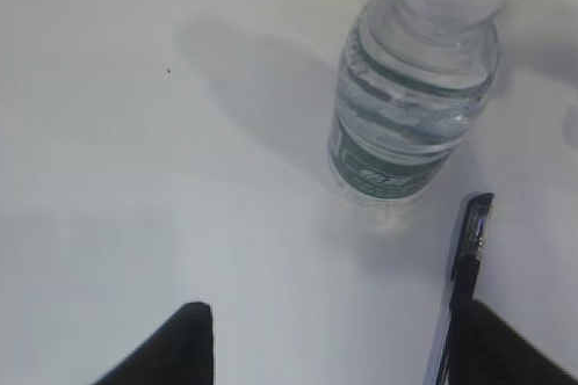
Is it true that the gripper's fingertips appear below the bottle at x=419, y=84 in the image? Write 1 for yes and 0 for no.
1

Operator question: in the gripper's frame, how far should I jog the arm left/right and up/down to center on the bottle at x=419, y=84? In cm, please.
Right: 3.0 centimetres, up: 3.8 centimetres

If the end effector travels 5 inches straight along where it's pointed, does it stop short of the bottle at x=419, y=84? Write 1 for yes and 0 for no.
0

